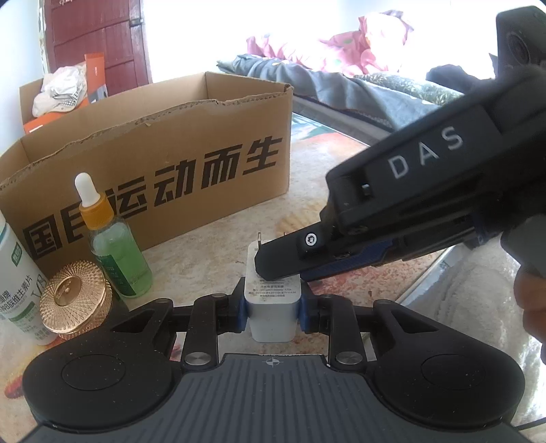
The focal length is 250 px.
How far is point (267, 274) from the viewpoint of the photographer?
114mm

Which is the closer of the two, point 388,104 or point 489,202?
point 489,202

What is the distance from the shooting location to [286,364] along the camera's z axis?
0.061 metres

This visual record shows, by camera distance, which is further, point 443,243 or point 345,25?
point 345,25

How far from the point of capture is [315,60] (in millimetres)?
718

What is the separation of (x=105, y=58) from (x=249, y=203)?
6.514 ft

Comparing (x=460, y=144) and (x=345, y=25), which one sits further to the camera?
(x=345, y=25)

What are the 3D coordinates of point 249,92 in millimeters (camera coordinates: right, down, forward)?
(-25, -139, 242)

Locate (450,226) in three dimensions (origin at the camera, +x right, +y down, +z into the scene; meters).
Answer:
(0.084, 0.000, 0.101)

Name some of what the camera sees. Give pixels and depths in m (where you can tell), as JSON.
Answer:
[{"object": "white supplement bottle", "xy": [17, 279]}, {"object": "gold-lidded jar", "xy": [75, 293], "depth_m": 0.115}, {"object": "open cardboard box", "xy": [171, 153], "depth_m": 0.167}, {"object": "green dropper bottle", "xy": [116, 245], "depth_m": 0.136}, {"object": "white plug-in charger", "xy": [271, 317], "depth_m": 0.116}]

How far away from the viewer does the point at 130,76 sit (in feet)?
4.796

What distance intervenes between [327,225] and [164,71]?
208.2 centimetres

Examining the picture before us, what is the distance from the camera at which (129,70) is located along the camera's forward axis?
56.01 inches

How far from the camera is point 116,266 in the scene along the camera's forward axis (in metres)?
0.140

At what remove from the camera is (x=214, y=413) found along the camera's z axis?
1.66 inches

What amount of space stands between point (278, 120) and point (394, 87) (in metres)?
0.385

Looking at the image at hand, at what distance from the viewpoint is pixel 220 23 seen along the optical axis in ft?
4.945

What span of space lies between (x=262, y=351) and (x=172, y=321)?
0.241ft
